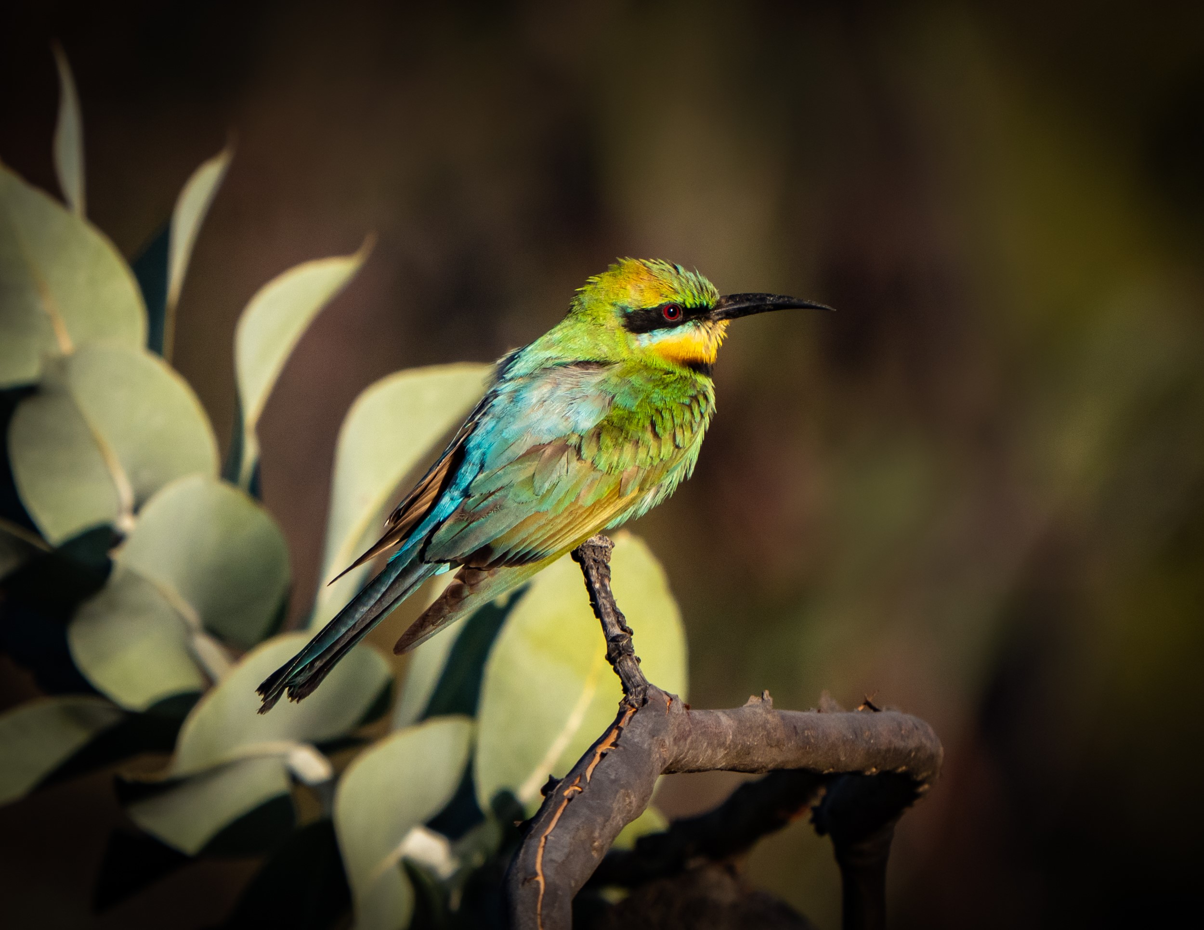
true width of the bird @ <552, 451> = 54 millimetres
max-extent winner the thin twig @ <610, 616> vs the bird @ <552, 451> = the bird
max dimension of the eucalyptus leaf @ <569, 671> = 84 millimetres
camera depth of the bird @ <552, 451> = 424 millimetres
